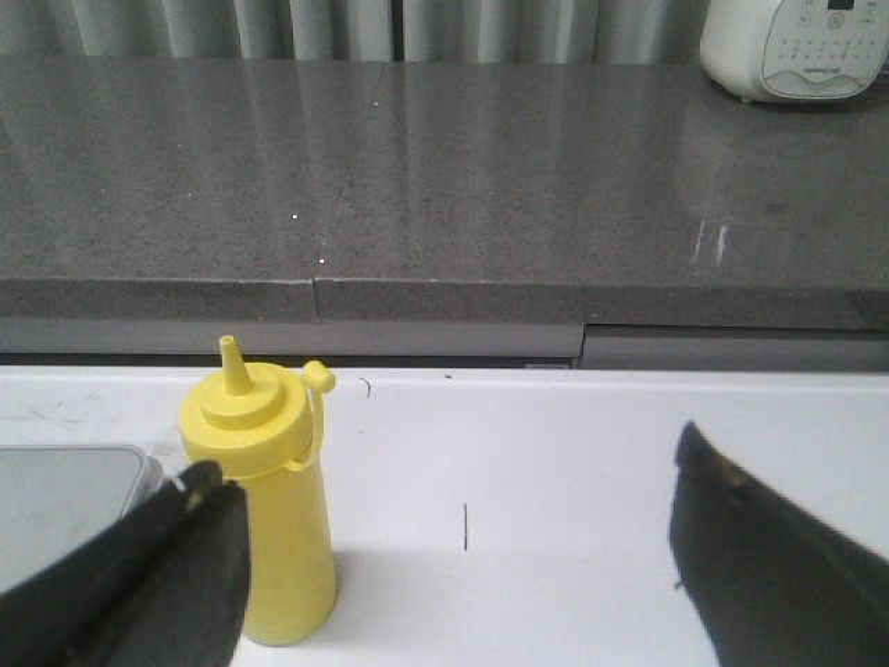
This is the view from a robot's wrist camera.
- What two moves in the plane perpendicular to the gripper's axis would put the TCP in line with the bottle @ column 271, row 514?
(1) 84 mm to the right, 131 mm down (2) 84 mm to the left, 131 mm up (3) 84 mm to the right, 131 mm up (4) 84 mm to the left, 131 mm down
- 4
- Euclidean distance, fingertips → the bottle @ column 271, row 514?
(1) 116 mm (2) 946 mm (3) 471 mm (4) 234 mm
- 4
